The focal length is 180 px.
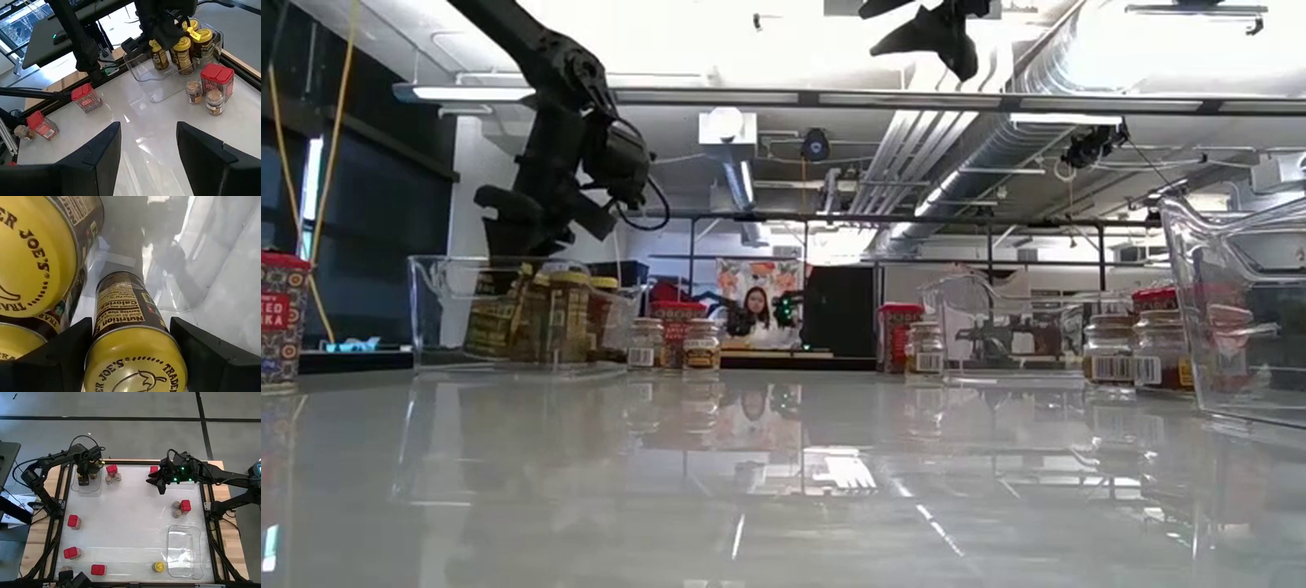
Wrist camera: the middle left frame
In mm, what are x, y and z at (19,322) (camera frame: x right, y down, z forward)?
(-55, 14, 83)

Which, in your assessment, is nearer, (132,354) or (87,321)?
(132,354)

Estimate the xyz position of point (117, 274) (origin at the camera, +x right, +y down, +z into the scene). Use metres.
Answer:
(-0.013, -0.018, 0.167)

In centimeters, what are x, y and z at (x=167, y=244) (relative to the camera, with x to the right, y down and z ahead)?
(3.4, -4.7, 16.8)

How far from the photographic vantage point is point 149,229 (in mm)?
160

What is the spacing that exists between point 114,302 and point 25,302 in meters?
0.05

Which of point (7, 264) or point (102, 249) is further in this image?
point (102, 249)

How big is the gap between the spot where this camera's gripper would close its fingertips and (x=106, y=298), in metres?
0.03

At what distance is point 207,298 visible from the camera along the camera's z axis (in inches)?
8.08

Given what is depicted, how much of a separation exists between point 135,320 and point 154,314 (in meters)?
0.02

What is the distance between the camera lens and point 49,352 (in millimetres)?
60

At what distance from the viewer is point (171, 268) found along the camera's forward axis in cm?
18.3

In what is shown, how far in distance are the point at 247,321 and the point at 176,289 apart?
0.10 meters

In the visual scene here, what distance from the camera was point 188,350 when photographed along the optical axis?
8.3 cm

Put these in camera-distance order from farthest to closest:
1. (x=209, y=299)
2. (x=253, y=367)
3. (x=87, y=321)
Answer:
(x=209, y=299), (x=87, y=321), (x=253, y=367)

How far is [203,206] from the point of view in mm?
151

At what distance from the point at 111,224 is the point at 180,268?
8.1 cm

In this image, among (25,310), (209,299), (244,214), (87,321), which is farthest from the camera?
(209,299)

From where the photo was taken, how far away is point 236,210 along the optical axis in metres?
0.15

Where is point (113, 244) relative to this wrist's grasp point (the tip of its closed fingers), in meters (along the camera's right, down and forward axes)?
(-0.017, -0.067, 0.057)

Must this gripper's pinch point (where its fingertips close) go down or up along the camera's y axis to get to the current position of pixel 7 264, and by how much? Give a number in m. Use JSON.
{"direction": "up", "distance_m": 0.030}

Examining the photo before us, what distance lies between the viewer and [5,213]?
0.05 meters

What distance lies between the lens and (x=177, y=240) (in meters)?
0.17

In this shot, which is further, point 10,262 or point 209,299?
point 209,299

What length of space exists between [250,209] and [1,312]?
193 mm

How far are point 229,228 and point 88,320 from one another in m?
0.15

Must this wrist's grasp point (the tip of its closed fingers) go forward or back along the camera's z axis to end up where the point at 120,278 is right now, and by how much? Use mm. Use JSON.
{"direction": "forward", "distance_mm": 45}
